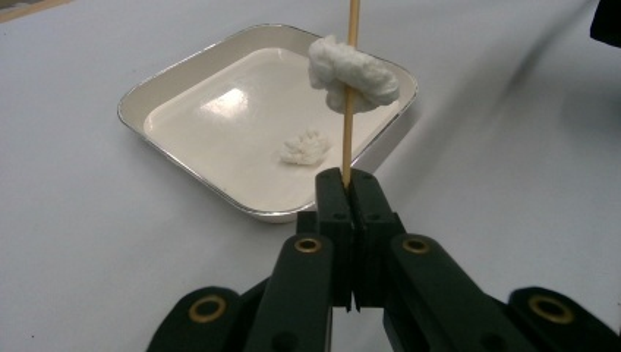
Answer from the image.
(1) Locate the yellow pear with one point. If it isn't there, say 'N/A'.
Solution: N/A
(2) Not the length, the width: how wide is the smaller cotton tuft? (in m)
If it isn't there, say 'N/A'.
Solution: Roughly 0.021m.
